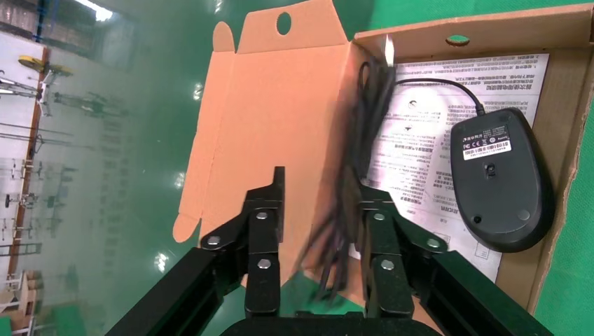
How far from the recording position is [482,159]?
22.0 centimetres

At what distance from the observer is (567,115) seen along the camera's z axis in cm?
20.4

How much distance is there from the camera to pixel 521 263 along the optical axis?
0.216 metres

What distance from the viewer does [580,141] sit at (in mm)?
195

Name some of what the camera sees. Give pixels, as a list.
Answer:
- looped data cable (354, 147)

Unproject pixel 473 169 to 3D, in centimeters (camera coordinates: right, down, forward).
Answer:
(12.9, -0.1, 22.3)

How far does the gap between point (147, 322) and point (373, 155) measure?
255 millimetres

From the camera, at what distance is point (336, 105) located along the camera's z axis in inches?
11.94

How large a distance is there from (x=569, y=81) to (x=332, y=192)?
203mm

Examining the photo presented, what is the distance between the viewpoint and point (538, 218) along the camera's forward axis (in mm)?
190

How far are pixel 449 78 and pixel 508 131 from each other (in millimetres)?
70

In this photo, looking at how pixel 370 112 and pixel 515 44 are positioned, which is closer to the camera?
pixel 515 44

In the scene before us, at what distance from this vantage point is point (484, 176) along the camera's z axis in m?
0.217

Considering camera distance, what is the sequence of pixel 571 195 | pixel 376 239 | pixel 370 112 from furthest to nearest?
pixel 370 112, pixel 571 195, pixel 376 239

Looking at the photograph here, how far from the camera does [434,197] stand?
0.258m

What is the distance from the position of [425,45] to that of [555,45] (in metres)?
0.086

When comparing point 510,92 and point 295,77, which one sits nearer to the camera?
point 510,92

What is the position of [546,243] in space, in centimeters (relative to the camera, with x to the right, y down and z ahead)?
(16.9, 4.9, 20.6)
